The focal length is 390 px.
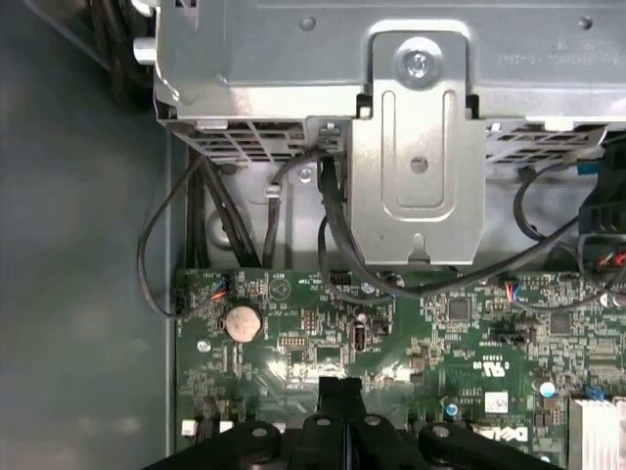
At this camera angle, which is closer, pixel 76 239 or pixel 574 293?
pixel 76 239

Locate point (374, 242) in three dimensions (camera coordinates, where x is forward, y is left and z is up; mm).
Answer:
(140, -23, -1)

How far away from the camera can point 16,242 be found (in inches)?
4.21

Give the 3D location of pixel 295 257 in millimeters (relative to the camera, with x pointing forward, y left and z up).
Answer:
(237, 9, -11)

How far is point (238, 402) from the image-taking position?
0.223m

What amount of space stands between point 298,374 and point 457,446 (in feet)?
0.438

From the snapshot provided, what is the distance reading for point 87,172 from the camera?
14.2 cm

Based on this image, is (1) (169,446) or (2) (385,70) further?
(1) (169,446)

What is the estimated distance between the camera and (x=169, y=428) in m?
0.219

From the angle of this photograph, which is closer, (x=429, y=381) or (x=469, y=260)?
(x=469, y=260)

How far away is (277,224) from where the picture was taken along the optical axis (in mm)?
237

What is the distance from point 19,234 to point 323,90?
107mm

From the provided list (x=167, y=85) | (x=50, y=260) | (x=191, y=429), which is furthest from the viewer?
(x=191, y=429)

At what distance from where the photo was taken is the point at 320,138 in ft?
0.546

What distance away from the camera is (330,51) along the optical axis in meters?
0.140

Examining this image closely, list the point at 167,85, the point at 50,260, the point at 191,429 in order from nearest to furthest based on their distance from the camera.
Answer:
1. the point at 50,260
2. the point at 167,85
3. the point at 191,429

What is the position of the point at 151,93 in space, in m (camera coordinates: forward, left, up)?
(0.157, 0.065, 0.059)

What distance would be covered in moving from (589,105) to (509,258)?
9.1 cm

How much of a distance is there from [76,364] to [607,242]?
0.270 metres

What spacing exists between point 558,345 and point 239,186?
20.9cm

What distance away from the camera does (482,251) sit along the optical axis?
23.3cm

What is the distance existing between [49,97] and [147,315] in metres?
0.111

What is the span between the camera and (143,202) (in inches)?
7.41
